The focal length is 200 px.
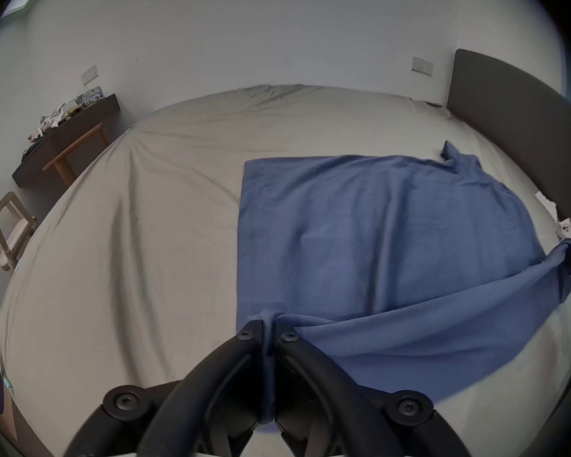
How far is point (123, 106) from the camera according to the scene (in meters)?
0.87

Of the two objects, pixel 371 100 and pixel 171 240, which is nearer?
pixel 171 240

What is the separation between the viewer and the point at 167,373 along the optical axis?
12.7cm

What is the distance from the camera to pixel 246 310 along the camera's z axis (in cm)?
17.4

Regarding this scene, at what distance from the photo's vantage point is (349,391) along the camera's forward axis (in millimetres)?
48

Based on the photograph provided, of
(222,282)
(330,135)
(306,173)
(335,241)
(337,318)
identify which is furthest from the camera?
(330,135)

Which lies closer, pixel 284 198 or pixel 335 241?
pixel 335 241

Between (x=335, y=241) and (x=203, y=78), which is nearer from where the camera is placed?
(x=335, y=241)

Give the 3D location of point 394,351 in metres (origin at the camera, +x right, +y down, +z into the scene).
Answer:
(0.097, 0.105, 0.133)

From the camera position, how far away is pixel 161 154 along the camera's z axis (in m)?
0.42

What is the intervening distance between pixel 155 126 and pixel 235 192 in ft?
2.28

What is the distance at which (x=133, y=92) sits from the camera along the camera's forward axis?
2.693 feet

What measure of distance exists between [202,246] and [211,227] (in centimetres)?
3.1

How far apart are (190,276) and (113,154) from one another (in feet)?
2.28

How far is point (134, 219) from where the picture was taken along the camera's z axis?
26.2cm

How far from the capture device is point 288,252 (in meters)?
0.22

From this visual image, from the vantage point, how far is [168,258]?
21.4cm

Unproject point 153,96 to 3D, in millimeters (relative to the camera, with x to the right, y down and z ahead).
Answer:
(-818, -854, 884)

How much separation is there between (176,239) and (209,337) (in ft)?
0.45

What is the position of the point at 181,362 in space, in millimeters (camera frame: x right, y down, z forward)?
(-94, 123, 136)

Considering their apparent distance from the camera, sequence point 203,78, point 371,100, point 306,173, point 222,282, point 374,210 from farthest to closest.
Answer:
1. point 203,78
2. point 371,100
3. point 306,173
4. point 374,210
5. point 222,282

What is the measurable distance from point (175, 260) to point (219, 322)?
0.10 meters

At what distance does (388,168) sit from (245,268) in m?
0.31
